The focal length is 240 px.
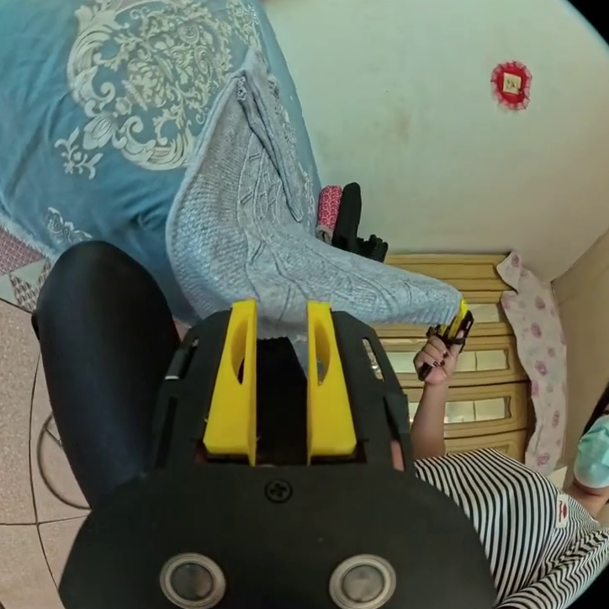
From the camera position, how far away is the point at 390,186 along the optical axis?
153.4 cm

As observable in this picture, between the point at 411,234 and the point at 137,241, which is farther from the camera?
the point at 411,234

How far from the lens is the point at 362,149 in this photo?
4.182 feet

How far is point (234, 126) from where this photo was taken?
0.383m

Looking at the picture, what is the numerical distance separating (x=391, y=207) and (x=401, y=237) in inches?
16.50

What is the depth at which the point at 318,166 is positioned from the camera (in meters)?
1.417

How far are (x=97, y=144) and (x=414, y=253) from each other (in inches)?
98.76

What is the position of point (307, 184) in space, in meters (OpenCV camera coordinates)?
(0.025, -0.611, 1.126)

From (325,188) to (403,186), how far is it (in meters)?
0.601

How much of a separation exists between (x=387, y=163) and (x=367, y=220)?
58.5 centimetres

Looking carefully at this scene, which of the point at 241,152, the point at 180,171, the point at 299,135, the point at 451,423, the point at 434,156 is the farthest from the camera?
the point at 451,423

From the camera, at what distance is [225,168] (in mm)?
366

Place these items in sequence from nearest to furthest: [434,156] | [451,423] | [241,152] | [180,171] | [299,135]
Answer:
[180,171] → [241,152] → [299,135] → [434,156] → [451,423]

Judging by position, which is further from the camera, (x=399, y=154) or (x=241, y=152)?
(x=399, y=154)

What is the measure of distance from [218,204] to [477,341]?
228.3cm

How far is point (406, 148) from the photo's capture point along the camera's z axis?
4.010 feet

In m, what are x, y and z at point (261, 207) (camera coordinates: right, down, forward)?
(-0.098, -0.229, 0.524)

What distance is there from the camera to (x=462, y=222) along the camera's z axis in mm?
1734

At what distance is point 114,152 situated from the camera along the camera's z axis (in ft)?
0.571

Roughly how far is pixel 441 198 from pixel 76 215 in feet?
6.623

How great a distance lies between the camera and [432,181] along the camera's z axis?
142.0 centimetres

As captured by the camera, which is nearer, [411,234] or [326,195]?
[326,195]

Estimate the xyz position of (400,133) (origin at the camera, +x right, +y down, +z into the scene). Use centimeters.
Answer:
(59.0, -99.9, 113.1)
